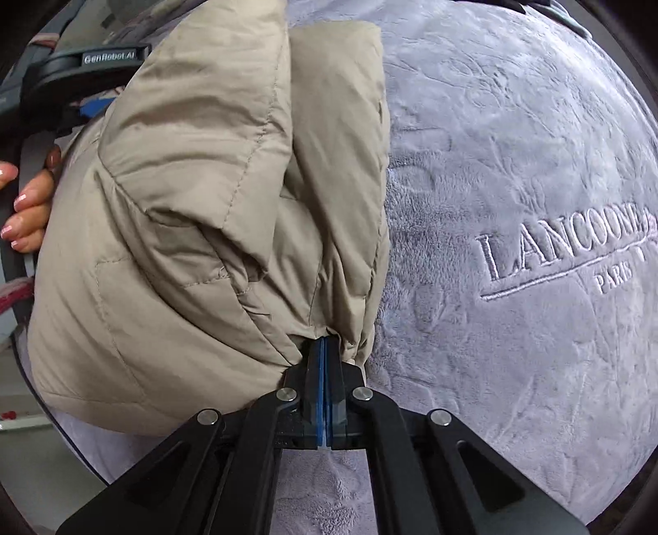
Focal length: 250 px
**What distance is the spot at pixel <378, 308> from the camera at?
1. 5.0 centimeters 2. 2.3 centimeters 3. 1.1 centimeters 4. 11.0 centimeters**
4.

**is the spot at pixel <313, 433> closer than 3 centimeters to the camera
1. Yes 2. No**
2.

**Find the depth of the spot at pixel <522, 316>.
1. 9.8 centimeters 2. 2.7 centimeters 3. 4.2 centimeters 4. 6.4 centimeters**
1.

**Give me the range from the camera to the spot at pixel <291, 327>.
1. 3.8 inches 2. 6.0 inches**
1.

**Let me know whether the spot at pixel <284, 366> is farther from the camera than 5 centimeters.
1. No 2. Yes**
2.

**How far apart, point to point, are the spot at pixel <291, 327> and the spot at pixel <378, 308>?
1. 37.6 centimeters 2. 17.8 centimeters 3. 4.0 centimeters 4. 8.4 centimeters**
3.

